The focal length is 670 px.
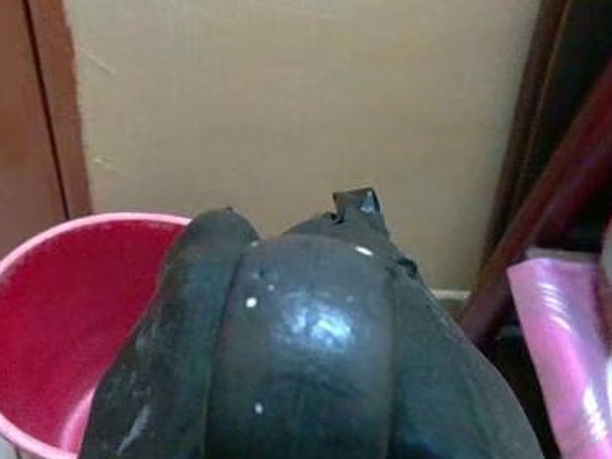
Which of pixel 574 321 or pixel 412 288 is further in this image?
pixel 574 321

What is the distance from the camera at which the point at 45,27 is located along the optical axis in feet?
1.986

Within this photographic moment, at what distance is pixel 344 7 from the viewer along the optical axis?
0.595m

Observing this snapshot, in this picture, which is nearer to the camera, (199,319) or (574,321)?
(199,319)

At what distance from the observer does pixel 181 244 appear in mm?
76

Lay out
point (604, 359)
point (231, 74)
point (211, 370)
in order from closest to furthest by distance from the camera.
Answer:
point (211, 370) < point (604, 359) < point (231, 74)

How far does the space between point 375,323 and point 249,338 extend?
0.012 meters

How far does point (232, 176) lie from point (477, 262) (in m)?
0.327

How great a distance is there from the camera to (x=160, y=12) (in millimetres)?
595

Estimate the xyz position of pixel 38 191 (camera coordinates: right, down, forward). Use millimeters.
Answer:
(-322, -46, 774)

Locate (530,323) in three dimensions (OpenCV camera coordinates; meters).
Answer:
(0.191, 0.079, 0.603)

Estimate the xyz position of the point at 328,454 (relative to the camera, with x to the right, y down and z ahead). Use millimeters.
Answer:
(2, 19, 59)

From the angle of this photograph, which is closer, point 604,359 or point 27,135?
point 604,359

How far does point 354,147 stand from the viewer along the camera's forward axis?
719 mm

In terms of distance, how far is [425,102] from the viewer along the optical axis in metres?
0.678

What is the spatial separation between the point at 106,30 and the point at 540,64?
0.392m

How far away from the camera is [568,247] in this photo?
2.055ft

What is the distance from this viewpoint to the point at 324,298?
0.201 feet

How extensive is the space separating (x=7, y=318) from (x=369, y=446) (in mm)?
658

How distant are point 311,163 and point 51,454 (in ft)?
1.288

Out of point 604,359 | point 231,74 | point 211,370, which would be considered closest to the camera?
point 211,370

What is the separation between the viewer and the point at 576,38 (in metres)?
0.564

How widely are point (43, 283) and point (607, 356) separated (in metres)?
0.523
